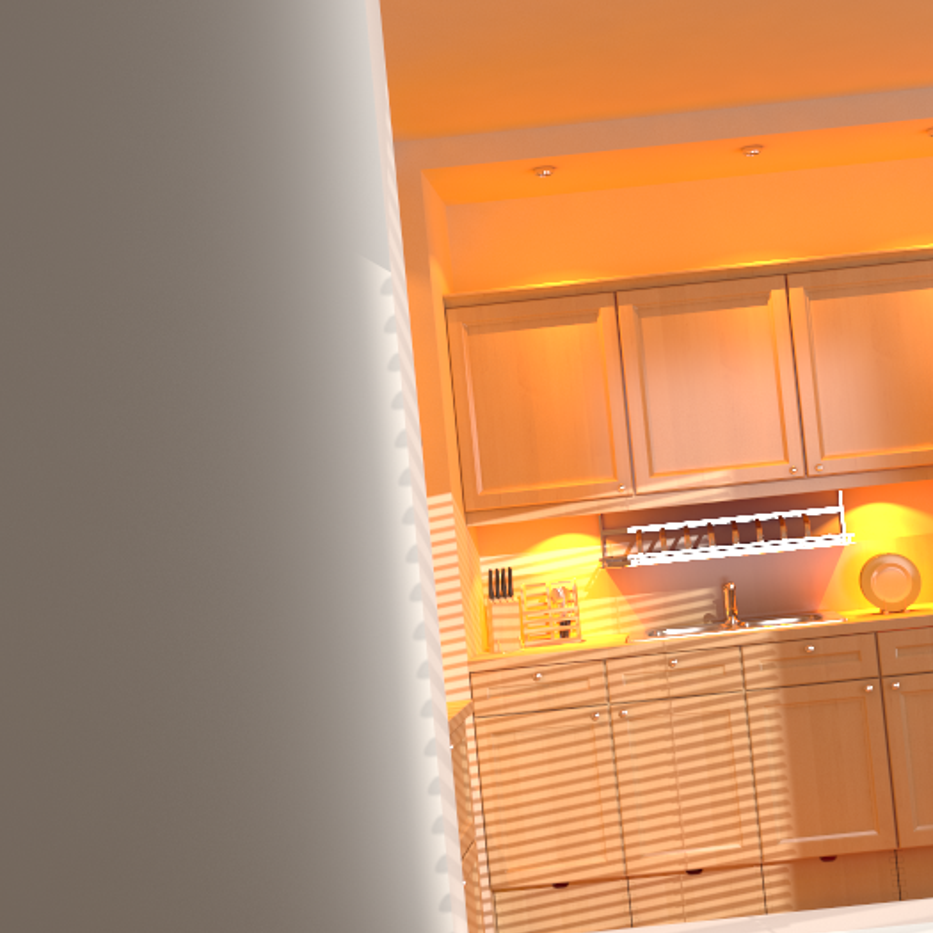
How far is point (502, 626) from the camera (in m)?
5.435
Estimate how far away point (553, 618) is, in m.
5.577
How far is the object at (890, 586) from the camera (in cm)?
544.2
